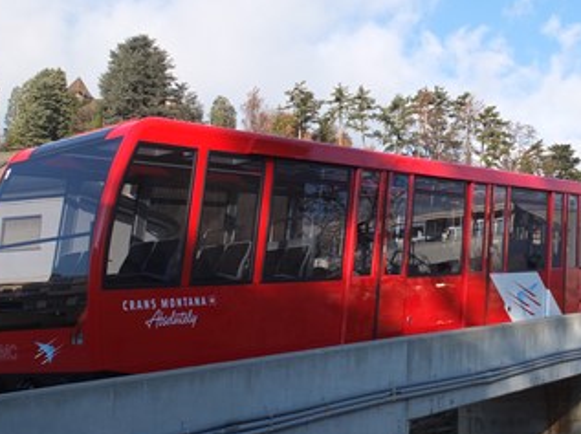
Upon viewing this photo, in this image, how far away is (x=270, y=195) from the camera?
12.1 m

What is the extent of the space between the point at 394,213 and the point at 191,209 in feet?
13.3

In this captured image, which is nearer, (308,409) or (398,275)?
(308,409)

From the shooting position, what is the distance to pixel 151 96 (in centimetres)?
6536

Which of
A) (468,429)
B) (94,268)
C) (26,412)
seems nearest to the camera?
(26,412)

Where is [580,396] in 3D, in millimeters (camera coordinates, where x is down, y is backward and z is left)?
(4282, -19798, -6913)

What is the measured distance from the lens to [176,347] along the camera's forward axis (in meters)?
10.8

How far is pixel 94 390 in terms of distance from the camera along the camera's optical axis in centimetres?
853

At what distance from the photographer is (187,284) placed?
432 inches

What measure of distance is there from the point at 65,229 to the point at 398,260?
551 centimetres

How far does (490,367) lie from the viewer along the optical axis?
45.5 feet

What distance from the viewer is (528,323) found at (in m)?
15.1

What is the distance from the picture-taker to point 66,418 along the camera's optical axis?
8224 millimetres

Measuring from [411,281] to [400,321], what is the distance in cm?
73

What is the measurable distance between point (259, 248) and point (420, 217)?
371 centimetres

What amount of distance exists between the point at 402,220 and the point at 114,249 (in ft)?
17.5

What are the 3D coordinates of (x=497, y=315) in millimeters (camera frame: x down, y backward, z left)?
(1858, -15873, -3898)

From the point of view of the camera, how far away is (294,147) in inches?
492

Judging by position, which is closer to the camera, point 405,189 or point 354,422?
point 354,422

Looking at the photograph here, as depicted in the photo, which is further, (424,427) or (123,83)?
(123,83)

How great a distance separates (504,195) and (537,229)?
1395 millimetres

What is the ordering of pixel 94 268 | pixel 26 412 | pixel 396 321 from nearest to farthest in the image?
pixel 26 412
pixel 94 268
pixel 396 321

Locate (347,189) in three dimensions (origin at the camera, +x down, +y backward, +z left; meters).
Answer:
(-0.42, -13.26, -0.88)
